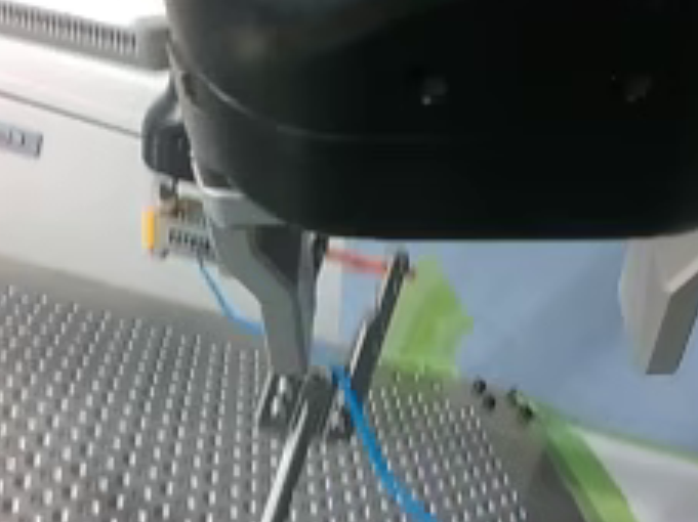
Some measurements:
For this photo, is the point at (50,105) or the point at (459,508) closer to the camera? Tell me briefly.
It looks like the point at (459,508) is nearer.
For this photo, is the point at (471,296) or the point at (444,351) closer to the camera? Tell me briefly.
It looks like the point at (444,351) is nearer.
For this photo, is the point at (216,394) or the point at (16,115) closer to the camera? Tell me briefly.
It looks like the point at (216,394) is nearer.
For this image, determine the depth of the point at (112,207). [centimeters] Tell me briefly.
The camera is 111.3 centimetres from the point at (112,207).
How much distance lies between the point at (112,207) and the point at (444,351), point to point in centimeters? Tell me briefly.
The distance is about 53.0 centimetres.
distance from the point at (471,296) to the point at (50,105) in centimeters? Tell me briefly.
They're about 52.5 centimetres apart.
Determine the distance from the point at (216,394) to the point at (459,508). [centimeters] Tell me briefly.
About 15.9 centimetres.
